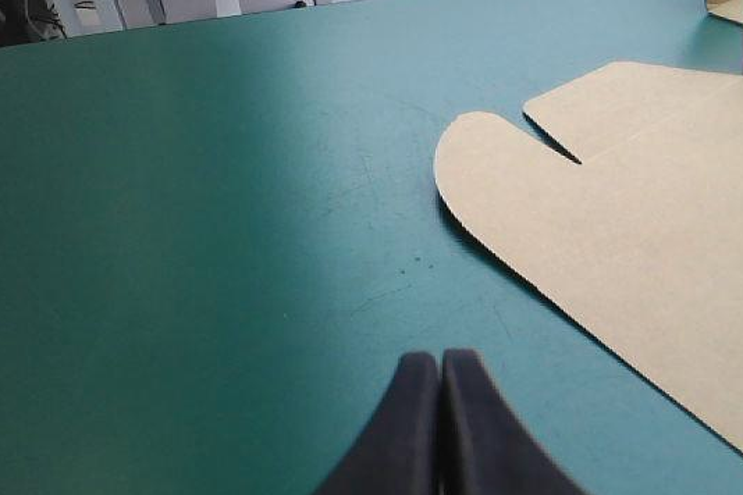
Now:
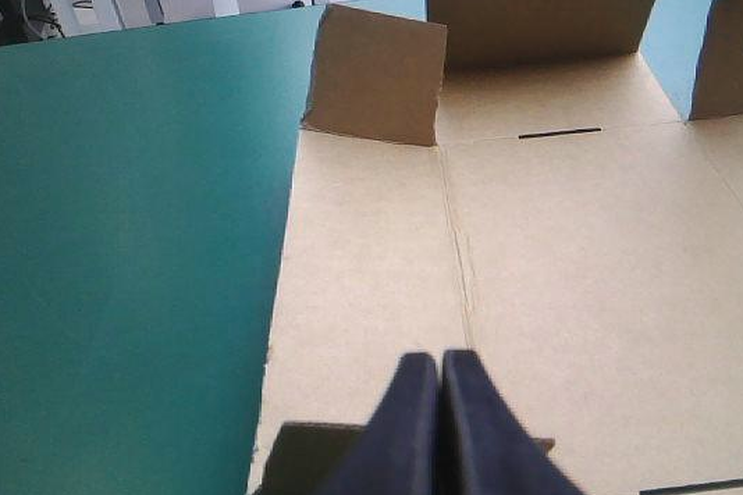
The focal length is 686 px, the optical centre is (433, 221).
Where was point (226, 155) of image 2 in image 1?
[228, 154]
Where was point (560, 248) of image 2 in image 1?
[564, 248]
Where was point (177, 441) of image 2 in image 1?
[180, 441]
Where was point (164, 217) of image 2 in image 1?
[167, 217]
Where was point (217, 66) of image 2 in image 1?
[220, 65]
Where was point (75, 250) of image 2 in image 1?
[78, 250]
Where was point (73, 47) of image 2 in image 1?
[73, 48]
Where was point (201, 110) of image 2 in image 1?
[203, 110]
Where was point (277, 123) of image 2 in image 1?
[280, 122]
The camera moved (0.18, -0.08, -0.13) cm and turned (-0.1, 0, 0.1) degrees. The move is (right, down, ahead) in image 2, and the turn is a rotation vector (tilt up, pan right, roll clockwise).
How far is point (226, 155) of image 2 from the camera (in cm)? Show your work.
Same point in image 1: (228, 154)
Lens distortion: small
Without the rotation = (228, 154) rotated by (0.1, 0, -0.1) degrees = (228, 153)
Parallax in x = 228 - 226 = 2 px, too small to triangulate
Estimated depth ~ 50.9 cm
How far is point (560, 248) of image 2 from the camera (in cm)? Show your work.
Same point in image 1: (564, 248)
Lens distortion: small
Without the rotation = (564, 248) rotated by (0.1, 0, -0.1) degrees = (564, 247)
Parallax in x = 564 - 560 = 4 px, too small to triangulate
Estimated depth ~ 40.0 cm
